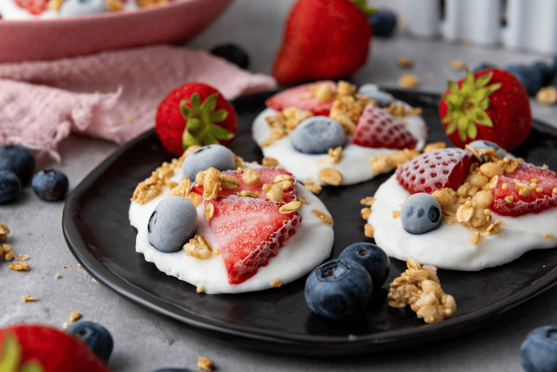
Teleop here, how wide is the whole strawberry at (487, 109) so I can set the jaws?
3.0 centimeters
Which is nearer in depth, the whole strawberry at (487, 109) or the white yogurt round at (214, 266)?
the white yogurt round
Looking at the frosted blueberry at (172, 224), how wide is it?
1.6 centimeters
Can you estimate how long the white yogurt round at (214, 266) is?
5.3 centimeters
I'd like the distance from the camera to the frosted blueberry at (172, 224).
22.0 centimeters
